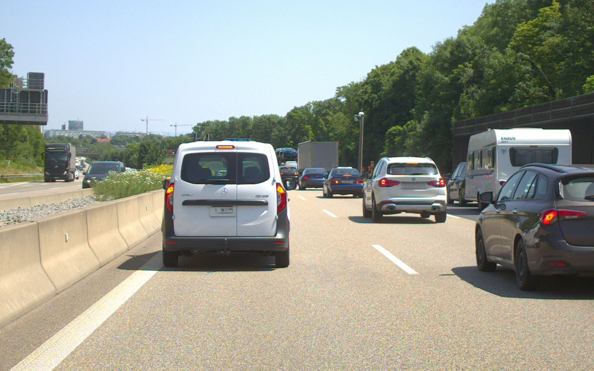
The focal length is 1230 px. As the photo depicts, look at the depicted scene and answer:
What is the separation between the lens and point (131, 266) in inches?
658

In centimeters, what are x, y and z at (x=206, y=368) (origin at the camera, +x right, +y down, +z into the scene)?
(-65, 130, 877)

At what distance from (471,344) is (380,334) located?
0.92m

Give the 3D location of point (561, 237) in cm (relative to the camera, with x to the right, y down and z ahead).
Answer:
(282, 55, 1311)

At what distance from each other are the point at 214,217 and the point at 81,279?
7.46 ft

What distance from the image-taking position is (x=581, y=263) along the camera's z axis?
1291 cm

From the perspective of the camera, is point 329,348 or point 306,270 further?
point 306,270

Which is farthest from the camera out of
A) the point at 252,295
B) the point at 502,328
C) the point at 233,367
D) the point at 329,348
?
the point at 252,295

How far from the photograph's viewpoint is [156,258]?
1808cm

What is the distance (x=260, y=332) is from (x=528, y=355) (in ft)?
7.96

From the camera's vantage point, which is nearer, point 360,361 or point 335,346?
point 360,361

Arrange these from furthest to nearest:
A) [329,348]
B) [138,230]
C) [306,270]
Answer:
[138,230] > [306,270] > [329,348]

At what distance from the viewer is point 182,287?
46.7ft

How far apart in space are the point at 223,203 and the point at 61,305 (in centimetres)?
421

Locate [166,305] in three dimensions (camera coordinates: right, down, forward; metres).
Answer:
(-1.32, 1.21, 12.46)

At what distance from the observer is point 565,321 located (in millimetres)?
11445

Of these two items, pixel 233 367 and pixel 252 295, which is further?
pixel 252 295

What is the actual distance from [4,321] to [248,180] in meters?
6.02

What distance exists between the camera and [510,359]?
9319mm

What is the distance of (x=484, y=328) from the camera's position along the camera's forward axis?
430 inches

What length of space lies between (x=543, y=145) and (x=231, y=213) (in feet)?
69.8

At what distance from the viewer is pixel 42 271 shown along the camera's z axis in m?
12.9

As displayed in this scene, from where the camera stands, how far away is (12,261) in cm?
1174
